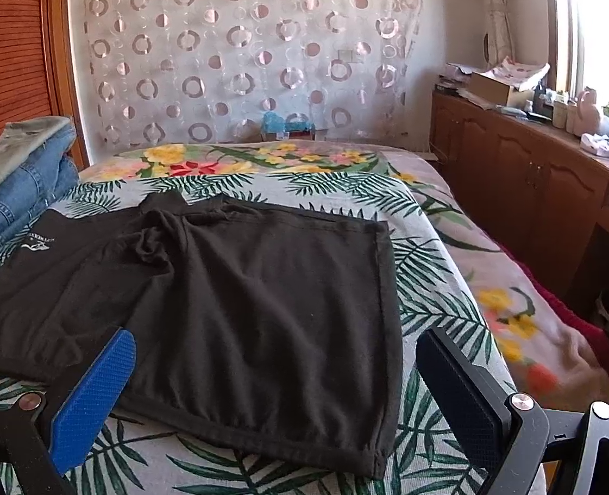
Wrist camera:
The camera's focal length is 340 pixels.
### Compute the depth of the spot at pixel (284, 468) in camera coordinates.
0.11 m.

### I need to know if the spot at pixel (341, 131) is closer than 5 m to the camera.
Yes.

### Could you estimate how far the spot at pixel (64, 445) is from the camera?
0.06 m.

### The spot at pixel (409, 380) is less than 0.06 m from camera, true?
No.

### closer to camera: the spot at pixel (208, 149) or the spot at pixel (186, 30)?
The spot at pixel (208, 149).

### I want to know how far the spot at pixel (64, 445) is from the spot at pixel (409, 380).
0.14 m.

